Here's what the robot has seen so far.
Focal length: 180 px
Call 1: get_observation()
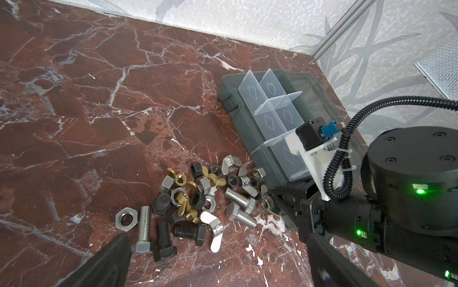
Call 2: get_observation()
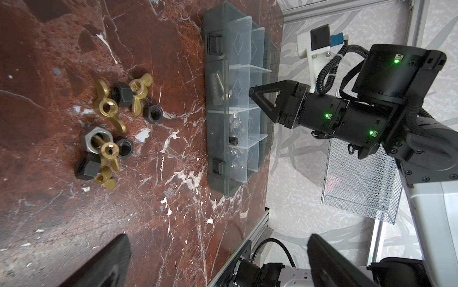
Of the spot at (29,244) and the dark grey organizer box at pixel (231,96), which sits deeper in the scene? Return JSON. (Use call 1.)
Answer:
{"answer": "dark grey organizer box at pixel (231,96)"}
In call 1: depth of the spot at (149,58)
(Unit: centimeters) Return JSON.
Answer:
{"answer_cm": 33.8}
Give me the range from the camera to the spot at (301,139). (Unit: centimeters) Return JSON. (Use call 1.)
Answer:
{"answer_cm": 23.2}
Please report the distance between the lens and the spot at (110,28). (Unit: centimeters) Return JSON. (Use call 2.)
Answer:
{"answer_cm": 16.8}
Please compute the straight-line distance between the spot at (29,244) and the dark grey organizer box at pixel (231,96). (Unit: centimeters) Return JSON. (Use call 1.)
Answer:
{"answer_cm": 32.1}
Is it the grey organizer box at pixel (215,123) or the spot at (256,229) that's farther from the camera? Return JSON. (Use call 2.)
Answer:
{"answer": "spot at (256,229)"}
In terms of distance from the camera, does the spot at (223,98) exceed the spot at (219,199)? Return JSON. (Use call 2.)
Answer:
{"answer": false}
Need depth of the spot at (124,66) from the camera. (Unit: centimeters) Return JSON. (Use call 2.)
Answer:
{"answer_cm": 18.4}
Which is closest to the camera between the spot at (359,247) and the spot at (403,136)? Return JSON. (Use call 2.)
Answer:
{"answer": "spot at (403,136)"}
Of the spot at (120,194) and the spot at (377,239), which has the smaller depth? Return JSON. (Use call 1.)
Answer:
{"answer": "spot at (377,239)"}
